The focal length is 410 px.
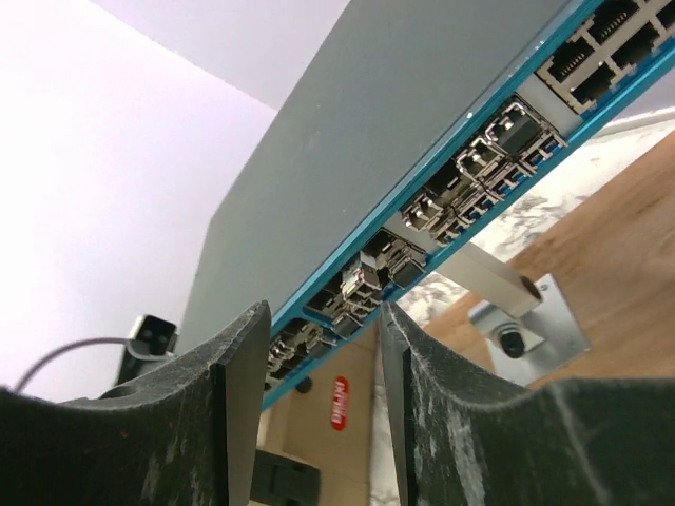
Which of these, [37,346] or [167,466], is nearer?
[167,466]

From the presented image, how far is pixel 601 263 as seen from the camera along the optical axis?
0.395m

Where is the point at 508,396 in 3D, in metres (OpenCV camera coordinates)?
(0.027, 0.023, 0.066)

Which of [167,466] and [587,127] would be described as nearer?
[167,466]

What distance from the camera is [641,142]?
430 millimetres

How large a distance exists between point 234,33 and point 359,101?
0.565 metres

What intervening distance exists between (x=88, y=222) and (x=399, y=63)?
0.733 meters

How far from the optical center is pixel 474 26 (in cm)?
16.0

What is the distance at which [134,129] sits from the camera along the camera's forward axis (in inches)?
30.54

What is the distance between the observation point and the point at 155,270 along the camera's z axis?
0.797 m

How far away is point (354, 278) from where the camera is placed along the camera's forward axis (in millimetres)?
171

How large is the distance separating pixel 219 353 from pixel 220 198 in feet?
2.578

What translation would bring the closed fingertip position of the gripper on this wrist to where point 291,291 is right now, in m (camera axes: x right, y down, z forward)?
(-0.019, -0.002, 0.056)

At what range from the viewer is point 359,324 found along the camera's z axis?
19.4 centimetres

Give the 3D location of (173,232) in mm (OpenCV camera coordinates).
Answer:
(-328, -46, 807)

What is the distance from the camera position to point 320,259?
0.191 metres

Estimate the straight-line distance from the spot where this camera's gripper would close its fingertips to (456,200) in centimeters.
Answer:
6.6

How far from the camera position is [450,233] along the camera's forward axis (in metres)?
0.161

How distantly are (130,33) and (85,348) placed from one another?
1.946ft

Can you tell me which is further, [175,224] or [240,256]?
[175,224]

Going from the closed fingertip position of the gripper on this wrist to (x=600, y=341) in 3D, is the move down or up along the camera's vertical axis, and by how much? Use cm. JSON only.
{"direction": "down", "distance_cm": 5.6}

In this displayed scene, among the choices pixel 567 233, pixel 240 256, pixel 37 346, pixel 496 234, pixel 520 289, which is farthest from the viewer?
pixel 37 346

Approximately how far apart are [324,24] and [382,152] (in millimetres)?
518

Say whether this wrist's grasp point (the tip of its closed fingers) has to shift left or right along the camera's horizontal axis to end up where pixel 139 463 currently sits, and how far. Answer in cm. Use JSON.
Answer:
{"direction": "left", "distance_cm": 2.2}

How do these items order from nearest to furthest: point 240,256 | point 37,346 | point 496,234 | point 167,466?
point 167,466, point 240,256, point 496,234, point 37,346

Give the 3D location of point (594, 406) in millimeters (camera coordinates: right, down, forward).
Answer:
(20, 12, 33)

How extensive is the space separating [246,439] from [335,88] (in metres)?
0.248
